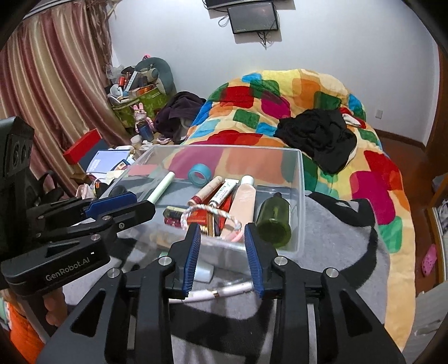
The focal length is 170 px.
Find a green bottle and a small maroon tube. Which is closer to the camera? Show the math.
Green bottle: at (273, 221), depth ≈ 16.4 cm
Small maroon tube: at (174, 216), depth ≈ 22.6 cm
Depths: 16.4 < 22.6
Closer to the camera: green bottle
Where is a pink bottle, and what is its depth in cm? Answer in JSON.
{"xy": [244, 202], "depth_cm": 22.4}
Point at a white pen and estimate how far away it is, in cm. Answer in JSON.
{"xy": [221, 291], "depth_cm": 15.6}
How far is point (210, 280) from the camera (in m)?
0.176
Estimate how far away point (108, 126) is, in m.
1.485
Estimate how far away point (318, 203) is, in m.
0.217
